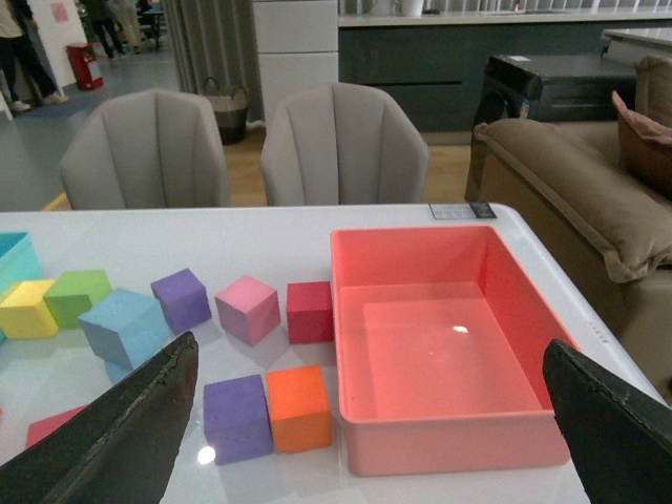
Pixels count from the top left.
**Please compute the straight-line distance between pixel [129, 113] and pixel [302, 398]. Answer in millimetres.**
approximately 1080 mm

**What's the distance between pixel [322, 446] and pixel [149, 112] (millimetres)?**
approximately 1088 mm

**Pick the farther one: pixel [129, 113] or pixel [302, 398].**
pixel [129, 113]

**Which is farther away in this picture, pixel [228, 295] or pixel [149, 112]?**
pixel [149, 112]

